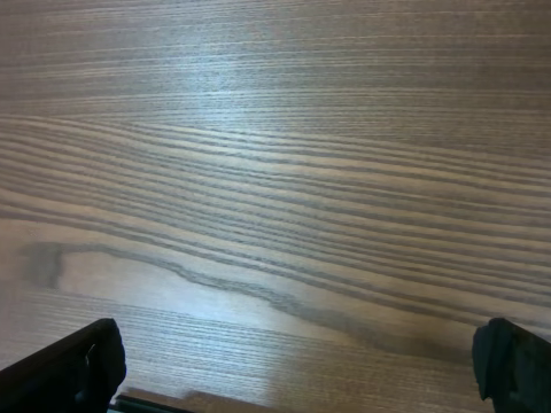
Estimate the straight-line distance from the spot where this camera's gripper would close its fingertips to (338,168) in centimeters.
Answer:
18.4

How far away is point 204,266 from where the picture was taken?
302mm

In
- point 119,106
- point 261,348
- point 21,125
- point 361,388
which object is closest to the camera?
point 361,388

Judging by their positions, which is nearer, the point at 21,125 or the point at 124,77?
the point at 124,77

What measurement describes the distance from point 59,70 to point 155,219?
0.504ft

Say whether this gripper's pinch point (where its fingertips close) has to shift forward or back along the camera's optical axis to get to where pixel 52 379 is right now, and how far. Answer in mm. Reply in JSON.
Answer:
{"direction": "back", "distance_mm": 21}

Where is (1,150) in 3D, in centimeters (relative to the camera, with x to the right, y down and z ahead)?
(-24.6, -5.0, 35.5)

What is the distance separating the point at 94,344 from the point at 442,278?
22.5cm

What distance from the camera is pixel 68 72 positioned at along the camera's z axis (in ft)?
1.075

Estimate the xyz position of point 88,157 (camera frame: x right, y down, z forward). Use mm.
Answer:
(-157, -41, 327)

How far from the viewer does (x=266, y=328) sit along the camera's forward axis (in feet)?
0.952

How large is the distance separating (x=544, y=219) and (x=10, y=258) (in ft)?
1.446

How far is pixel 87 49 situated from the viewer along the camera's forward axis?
0.320 metres

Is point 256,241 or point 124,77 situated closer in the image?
point 256,241

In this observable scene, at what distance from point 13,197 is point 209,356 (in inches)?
9.04

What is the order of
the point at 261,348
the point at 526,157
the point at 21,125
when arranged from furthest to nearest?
the point at 21,125
the point at 261,348
the point at 526,157

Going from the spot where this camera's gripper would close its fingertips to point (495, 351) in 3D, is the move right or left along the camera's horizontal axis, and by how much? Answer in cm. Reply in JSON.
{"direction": "right", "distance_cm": 4.8}

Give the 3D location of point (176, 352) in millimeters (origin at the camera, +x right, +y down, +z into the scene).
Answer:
(-82, 122, 316)

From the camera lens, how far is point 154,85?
0.304 meters

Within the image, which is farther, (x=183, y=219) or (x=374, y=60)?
(x=183, y=219)

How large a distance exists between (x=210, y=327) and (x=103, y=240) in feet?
0.390

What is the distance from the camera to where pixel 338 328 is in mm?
273

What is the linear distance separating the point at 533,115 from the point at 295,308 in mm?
210

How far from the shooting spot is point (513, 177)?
23.0 cm

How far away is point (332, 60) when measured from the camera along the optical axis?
0.260 metres

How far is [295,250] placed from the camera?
27.9 centimetres

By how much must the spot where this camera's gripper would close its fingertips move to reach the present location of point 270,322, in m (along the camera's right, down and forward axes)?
(-0.010, 0.056, 0.194)
